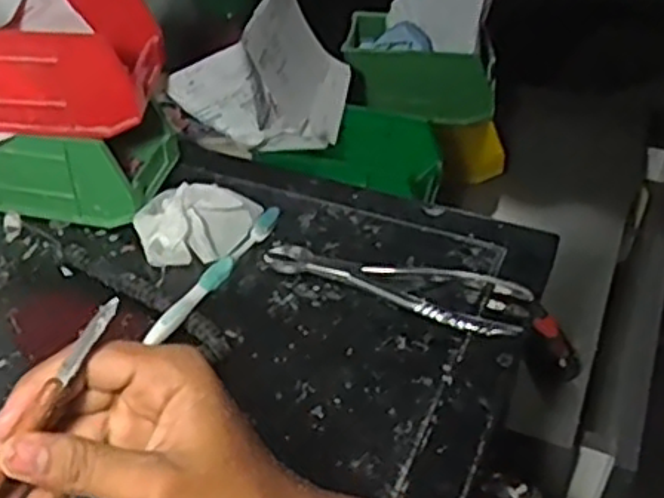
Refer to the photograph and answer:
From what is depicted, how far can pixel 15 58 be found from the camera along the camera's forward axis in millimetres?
583

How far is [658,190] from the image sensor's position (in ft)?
3.522

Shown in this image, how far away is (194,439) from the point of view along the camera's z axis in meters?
0.344

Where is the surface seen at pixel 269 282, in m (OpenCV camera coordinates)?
(-0.047, 0.025, 0.620)

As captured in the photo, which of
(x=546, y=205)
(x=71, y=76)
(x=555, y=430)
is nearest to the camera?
(x=71, y=76)

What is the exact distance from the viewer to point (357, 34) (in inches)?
37.62

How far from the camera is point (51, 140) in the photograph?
625 millimetres

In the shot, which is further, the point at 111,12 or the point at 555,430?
the point at 555,430

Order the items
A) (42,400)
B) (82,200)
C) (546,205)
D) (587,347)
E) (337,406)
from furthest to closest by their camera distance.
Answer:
(546,205) → (587,347) → (82,200) → (337,406) → (42,400)

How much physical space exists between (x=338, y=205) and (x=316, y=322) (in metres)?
0.131

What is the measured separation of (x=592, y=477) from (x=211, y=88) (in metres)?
0.482

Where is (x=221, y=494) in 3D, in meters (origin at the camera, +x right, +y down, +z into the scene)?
(-0.045, 0.101, 0.337)

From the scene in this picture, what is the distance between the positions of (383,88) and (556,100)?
8.86 inches

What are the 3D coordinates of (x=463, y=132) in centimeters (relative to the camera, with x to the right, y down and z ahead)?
(14.4, -12.9, 94.4)

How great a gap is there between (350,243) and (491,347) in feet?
0.469

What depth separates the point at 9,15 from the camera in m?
0.603

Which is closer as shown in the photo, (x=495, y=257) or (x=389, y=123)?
(x=495, y=257)

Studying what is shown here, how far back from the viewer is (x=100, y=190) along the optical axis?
2.126 feet

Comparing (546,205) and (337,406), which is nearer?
(337,406)

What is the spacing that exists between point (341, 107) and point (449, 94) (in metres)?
0.171

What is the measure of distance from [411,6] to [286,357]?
1.703ft

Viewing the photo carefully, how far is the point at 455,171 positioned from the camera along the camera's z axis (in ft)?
3.192

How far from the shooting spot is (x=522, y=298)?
0.610 metres
